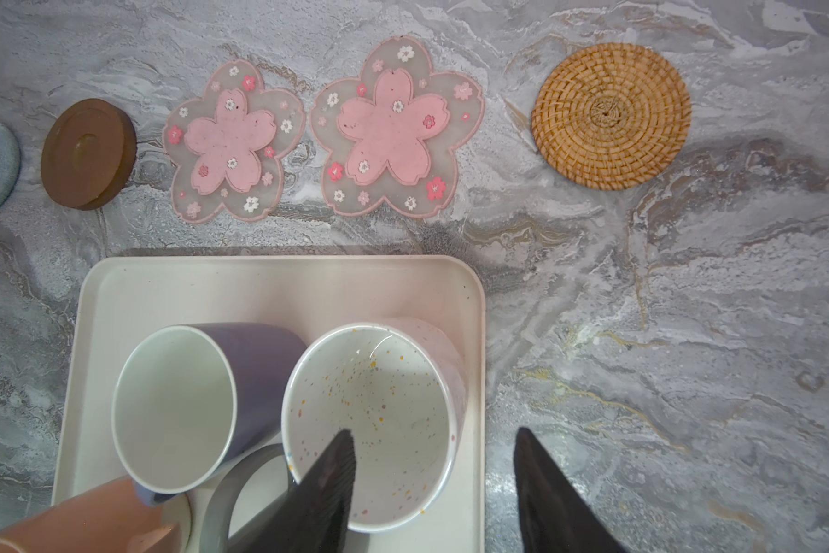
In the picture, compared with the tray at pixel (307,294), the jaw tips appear lower.
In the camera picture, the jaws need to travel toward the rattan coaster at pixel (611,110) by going up.
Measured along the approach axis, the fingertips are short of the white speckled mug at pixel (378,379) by 12 centimeters.
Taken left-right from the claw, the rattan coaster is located 14 centimeters right.
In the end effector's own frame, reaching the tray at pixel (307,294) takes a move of 10 centimeters left, 5 centimeters down and 17 centimeters forward.
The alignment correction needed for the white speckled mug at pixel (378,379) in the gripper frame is 4 centimeters left and 9 centimeters down.
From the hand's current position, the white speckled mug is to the left.
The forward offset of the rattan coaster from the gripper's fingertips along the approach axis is 20 centimeters.
